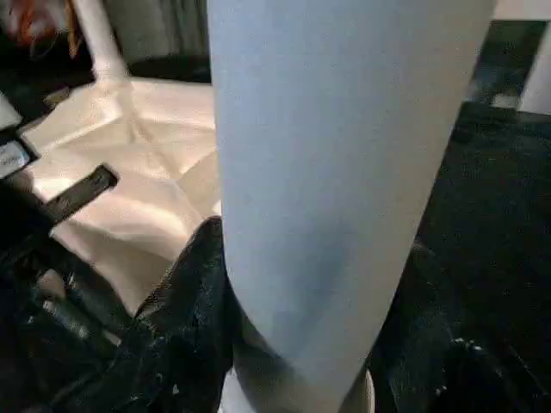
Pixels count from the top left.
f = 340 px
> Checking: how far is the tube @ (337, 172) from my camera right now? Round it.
0.05 m
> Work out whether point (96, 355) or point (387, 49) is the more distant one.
point (96, 355)
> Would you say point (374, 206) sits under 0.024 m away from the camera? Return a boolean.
false
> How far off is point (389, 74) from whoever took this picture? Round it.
0.04 m
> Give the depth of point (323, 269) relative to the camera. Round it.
0.06 m
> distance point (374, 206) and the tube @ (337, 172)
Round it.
0.01 m
